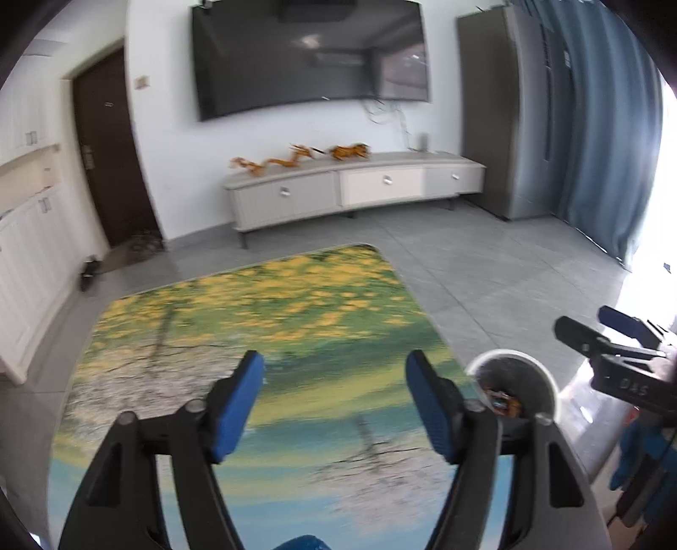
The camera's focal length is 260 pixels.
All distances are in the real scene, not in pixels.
- the point at (182, 138) to the point at (320, 339) dist: 1657 mm.
- Euclidean the point at (235, 462)–the point at (417, 389): 208 mm.
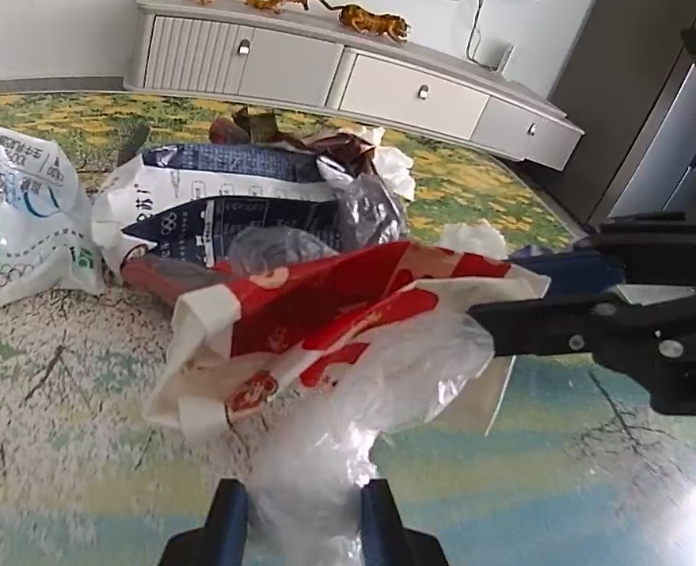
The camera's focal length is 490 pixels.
- the point at (522, 177) to the point at (657, 358) dist: 2294 mm.
- Euclidean the point at (111, 554)–the point at (368, 6): 1873 mm.
